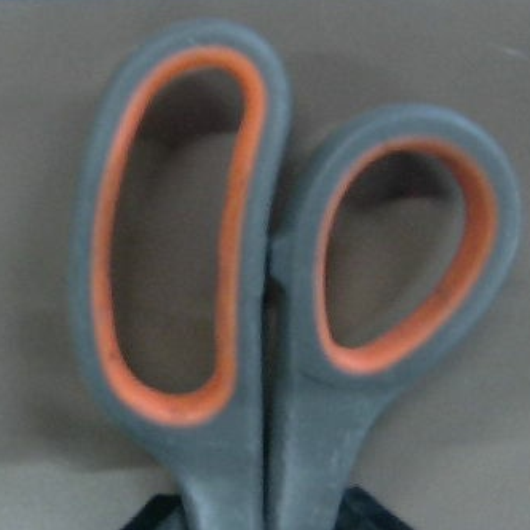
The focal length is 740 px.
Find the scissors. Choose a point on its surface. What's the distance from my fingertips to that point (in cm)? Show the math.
Where the fingertips would meet: at (254, 518), depth ≈ 16.0 cm
Scissors: at (262, 465), depth ≈ 12.9 cm
Ahead = object depth − fingertip depth = 12.9 − 16.0 = -3.1 cm
Right of the fingertips ≈ -0.1 cm
Down from the fingertips ≈ -2.0 cm
Total distance = √(ahead² + right² + down²) = √((-3.1)² + (-0.1)² + (-2.0)²) = 3.7 cm
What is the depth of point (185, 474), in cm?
12.8
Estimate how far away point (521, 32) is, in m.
0.138
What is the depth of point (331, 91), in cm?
13.7
